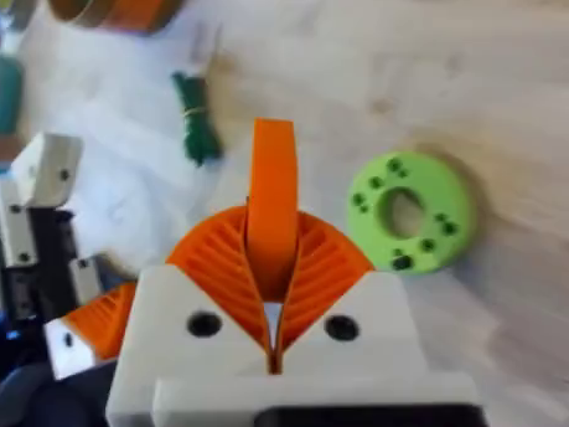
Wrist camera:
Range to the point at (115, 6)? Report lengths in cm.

I'd say 45.3 cm.

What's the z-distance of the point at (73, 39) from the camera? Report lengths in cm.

It's 66.3 cm away.

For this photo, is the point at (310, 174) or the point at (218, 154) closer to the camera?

The point at (310, 174) is in front.

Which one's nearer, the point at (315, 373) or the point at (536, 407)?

The point at (315, 373) is closer to the camera.

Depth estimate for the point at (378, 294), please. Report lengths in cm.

14.0 cm from the camera.

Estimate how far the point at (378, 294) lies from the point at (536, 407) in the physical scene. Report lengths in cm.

Straight line: 21.9 cm.

